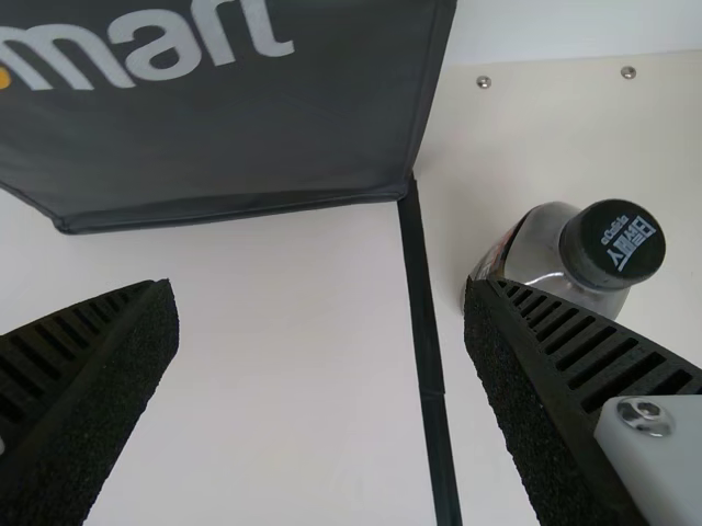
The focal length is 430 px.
The surface at column 256, row 227 appears at a camera distance of 36.3 centimeters.
The surface at column 262, row 267 appears at a camera distance of 35.3 centimeters.
The surface at column 312, row 368 appears at a camera distance of 33.1 centimeters.
The surface at column 615, row 356 appears at a camera distance of 8.1 centimeters.
The surface at column 512, row 91 appears at a camera distance of 40.1 centimeters.
The surface at column 8, row 259 appears at a camera distance of 35.3 centimeters.
The surface at column 422, row 61 sits 21.2 centimeters from the camera.
Measured in 3D, the distance from the surface at column 262, row 267 to the surface at column 256, row 227 is 3.6 centimeters.
